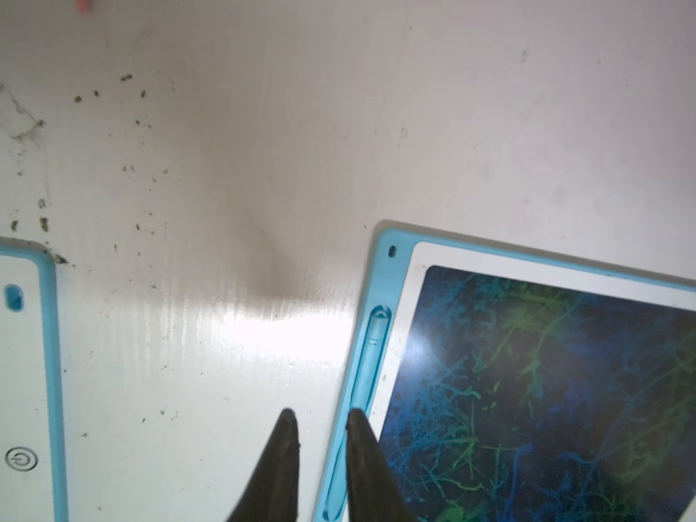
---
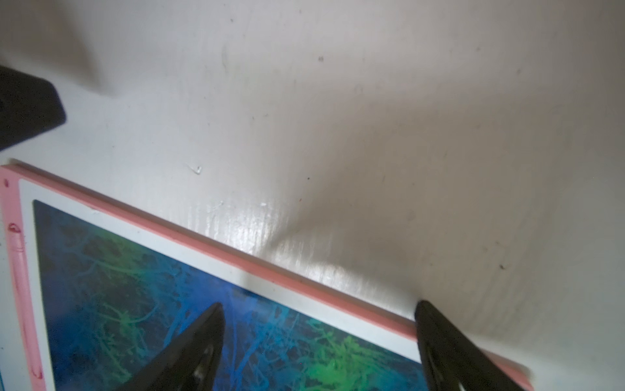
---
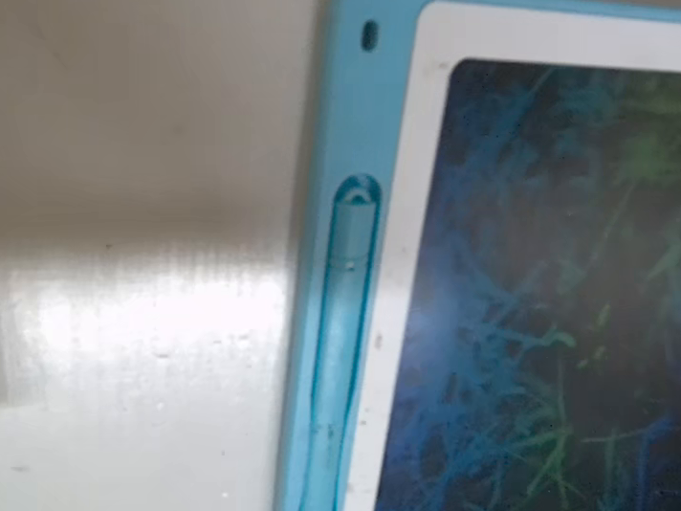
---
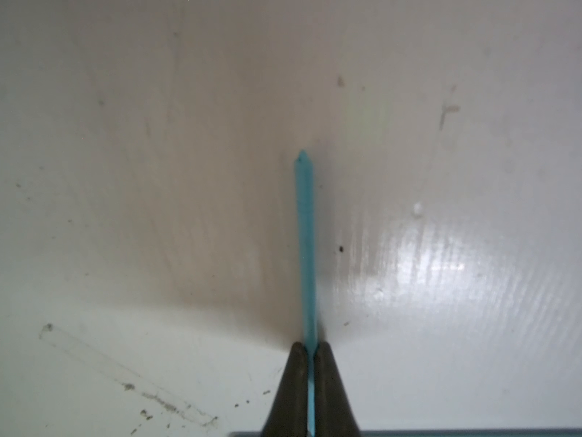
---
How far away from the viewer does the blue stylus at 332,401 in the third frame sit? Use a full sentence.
The camera sees the blue stylus at 332,401 in the third frame at a depth of 14.0 centimetres.
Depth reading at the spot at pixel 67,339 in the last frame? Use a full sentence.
The depth at the spot at pixel 67,339 in the last frame is 11.4 centimetres.
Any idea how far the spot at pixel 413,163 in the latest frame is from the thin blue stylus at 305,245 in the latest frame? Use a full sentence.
The thin blue stylus at 305,245 in the latest frame lies at a distance from the spot at pixel 413,163 in the latest frame of about 4.0 centimetres.
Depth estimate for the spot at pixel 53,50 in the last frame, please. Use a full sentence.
The spot at pixel 53,50 in the last frame appears at a camera distance of 6.9 centimetres.
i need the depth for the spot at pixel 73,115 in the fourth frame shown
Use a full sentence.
Looking through the camera, the spot at pixel 73,115 in the fourth frame shown is about 7.5 centimetres away.
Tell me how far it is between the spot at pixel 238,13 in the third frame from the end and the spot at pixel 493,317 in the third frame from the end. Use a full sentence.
The spot at pixel 493,317 in the third frame from the end lies at a distance from the spot at pixel 238,13 in the third frame from the end of about 15.3 centimetres.
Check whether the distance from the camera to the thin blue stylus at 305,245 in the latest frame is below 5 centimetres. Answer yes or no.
no
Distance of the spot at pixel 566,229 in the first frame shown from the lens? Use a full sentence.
From the lens, the spot at pixel 566,229 in the first frame shown is about 14.3 centimetres away.
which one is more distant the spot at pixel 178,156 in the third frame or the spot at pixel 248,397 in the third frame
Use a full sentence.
As for the spot at pixel 178,156 in the third frame and the spot at pixel 248,397 in the third frame, the farther away is the spot at pixel 248,397 in the third frame.
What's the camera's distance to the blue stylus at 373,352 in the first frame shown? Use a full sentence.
The range from the camera to the blue stylus at 373,352 in the first frame shown is 13.9 centimetres.
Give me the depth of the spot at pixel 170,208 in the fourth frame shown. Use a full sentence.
The camera sees the spot at pixel 170,208 in the fourth frame shown at a depth of 8.2 centimetres.
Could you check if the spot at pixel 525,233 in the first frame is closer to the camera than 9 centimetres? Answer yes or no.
no
